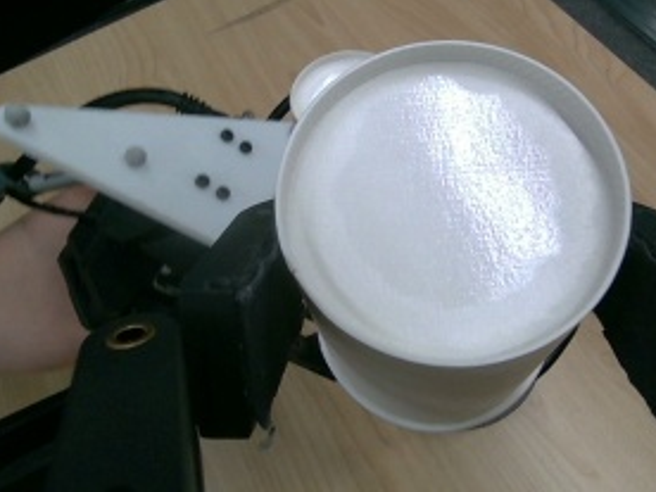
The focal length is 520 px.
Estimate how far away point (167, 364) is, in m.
0.06
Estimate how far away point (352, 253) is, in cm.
8.4
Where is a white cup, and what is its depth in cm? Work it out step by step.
Position in the image: (455, 198)
Edges: (286, 255), (628, 213)
Size in the image = sqrt((628 - 286)^2 + (255 - 213)^2) = 345 px
True size: about 5.5 cm
Depth = focal length * true size / size in the image = 520 * 5.5 / 345 = 8.3 cm
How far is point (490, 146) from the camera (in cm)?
9.0
